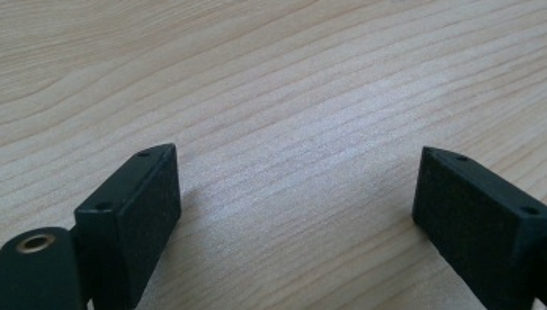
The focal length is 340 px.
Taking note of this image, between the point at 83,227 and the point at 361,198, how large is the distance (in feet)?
0.266

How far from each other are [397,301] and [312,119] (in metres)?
0.064

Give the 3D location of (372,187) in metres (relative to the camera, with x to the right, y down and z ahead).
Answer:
(0.032, 0.011, 0.113)

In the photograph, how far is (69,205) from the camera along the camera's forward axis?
10.7 cm

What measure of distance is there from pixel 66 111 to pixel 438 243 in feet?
0.432

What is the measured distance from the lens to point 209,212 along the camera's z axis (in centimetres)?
10.8

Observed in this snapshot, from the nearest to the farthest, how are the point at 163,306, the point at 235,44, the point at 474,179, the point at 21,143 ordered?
the point at 474,179
the point at 163,306
the point at 21,143
the point at 235,44

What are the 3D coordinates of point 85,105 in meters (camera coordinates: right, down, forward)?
(-0.070, -0.018, 0.124)

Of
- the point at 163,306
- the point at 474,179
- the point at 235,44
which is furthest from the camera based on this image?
the point at 235,44

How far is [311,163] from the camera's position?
0.117m

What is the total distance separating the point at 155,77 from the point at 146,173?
6.9 centimetres

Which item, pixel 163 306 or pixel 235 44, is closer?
pixel 163 306

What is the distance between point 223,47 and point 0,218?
3.84 inches

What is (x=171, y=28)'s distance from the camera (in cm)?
14.2

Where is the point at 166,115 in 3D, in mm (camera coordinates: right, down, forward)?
(-39, -15, 123)

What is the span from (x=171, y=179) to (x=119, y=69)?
70 millimetres

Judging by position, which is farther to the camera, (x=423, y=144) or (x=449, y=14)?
(x=449, y=14)

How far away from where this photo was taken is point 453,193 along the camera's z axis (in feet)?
0.247

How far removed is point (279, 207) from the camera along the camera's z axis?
10.9 centimetres

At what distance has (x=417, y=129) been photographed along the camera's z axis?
123mm

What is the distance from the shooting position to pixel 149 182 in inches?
2.87

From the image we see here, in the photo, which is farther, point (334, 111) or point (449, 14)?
point (449, 14)

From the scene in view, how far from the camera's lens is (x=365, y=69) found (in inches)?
5.32
